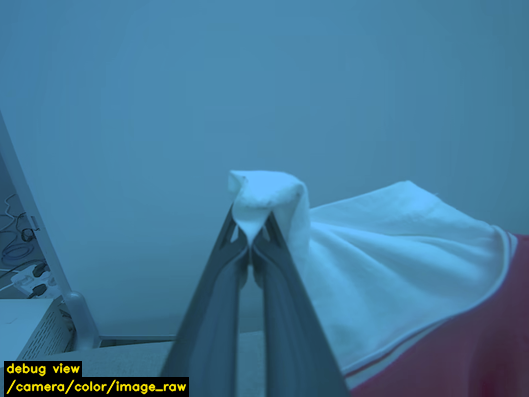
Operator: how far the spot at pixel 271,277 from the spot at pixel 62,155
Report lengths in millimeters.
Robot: 482
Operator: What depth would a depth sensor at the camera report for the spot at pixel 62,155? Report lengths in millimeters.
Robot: 407
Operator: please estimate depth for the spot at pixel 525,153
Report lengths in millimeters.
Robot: 491
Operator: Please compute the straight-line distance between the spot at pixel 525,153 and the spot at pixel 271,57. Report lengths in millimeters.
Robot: 475
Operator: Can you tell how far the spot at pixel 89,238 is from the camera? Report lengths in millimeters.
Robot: 495
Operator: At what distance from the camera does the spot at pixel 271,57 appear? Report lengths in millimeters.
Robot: 372
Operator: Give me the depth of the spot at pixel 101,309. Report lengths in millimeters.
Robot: 592
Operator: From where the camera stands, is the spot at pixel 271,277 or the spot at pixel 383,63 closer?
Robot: spot at pixel 271,277
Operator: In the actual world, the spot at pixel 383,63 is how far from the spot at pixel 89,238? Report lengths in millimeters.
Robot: 589
